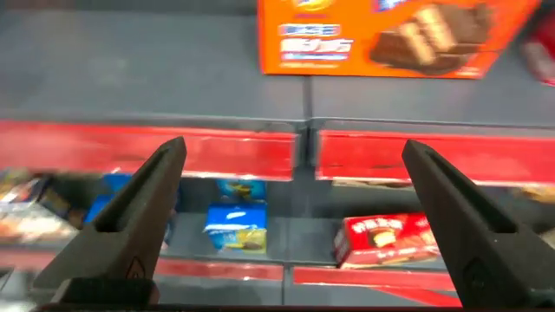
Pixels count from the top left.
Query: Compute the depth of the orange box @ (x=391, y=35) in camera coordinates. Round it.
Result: Looks like 20 cm.
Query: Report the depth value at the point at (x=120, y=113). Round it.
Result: Around 21 cm.
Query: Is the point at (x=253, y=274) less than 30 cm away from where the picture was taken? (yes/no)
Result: no
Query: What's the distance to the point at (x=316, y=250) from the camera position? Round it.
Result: Close to 60 cm.
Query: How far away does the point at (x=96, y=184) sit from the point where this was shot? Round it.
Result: Roughly 65 cm.
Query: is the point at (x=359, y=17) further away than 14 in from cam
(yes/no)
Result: no
